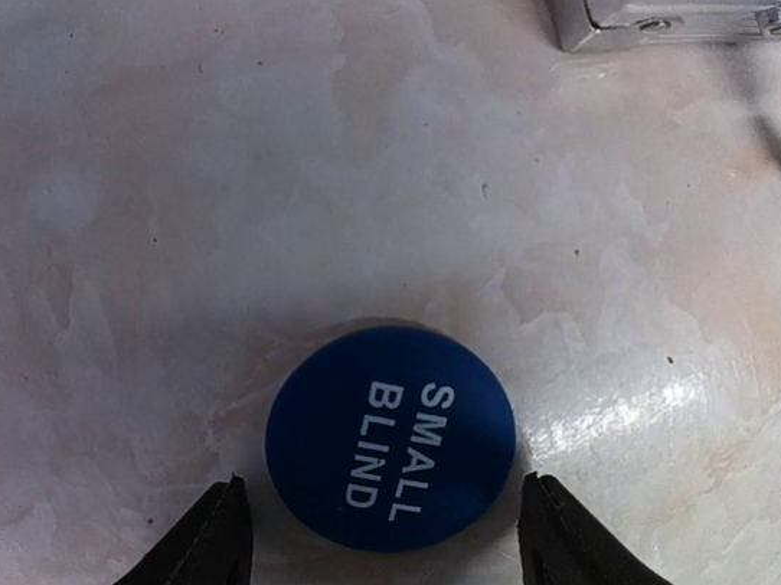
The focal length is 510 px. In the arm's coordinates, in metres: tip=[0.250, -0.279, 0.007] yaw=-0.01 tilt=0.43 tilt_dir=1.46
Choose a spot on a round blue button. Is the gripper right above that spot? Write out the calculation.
Round blue button: at (394, 440)
Spot straight below the gripper: (384, 505)
Gap right in the picture ≈ 0.002 m
Gap up in the picture ≈ 0.015 m
Picture right, in the arm's axes = (cos(yaw), sin(yaw)) = (cos(-0.01), sin(-0.01)) = (1.000, -0.010)
Picture up, in the arm's axes = (-sin(yaw), cos(yaw)) = (0.010, 1.000)
Move = gap right × picture right + gap up × picture up = 0.002 × (1.000, -0.010) + 0.015 × (0.010, 1.000) = (0.002, 0.015) m
Target = tip + move = (0.250, -0.279) + (0.002, 0.015) = (0.252, -0.264) m
Distance to move = √(0.002² + 0.015²) = 0.015 m
Lined up (within 0.02 m)? 0.015 < 0.02, so yes
